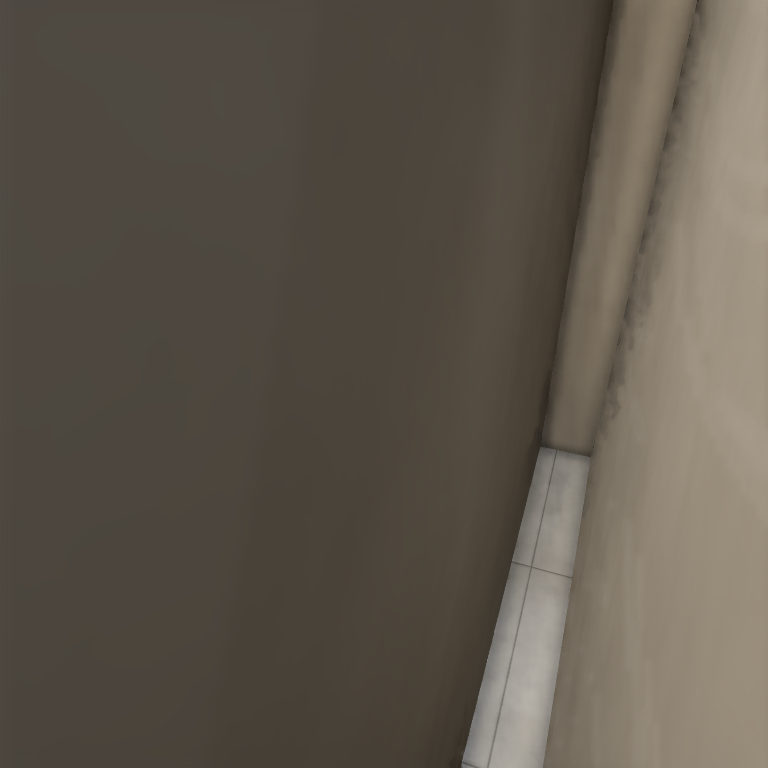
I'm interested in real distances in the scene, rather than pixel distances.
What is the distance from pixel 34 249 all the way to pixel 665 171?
1221 mm

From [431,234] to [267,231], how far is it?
0.510ft

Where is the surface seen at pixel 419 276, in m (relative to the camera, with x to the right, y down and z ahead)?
(0.016, -0.049, 0.292)

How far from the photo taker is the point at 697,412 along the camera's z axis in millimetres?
393

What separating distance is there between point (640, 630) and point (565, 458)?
59.47 inches

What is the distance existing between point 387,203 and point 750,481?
18.1cm

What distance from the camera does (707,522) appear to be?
312 mm

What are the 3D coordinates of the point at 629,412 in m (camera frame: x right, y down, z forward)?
(0.339, 0.039, 0.878)

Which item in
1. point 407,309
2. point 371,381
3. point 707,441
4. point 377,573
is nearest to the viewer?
point 371,381

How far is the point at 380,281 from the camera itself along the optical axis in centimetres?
24.2

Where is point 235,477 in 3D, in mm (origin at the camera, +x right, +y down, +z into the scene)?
(-38, 24, 163)

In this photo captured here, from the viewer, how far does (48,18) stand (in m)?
0.088

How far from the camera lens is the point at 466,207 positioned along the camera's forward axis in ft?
1.173

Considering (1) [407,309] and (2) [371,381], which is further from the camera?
(1) [407,309]

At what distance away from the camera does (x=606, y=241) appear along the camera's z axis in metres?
1.512

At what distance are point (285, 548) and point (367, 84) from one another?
0.483 feet

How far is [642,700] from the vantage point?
0.386 m

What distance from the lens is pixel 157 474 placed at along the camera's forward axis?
132mm

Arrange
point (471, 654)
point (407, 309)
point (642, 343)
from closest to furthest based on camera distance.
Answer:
1. point (407, 309)
2. point (642, 343)
3. point (471, 654)

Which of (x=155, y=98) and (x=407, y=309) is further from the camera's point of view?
(x=407, y=309)

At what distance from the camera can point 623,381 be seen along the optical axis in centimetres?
112.7

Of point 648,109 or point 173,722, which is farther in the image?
point 648,109

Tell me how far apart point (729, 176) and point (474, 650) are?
812mm
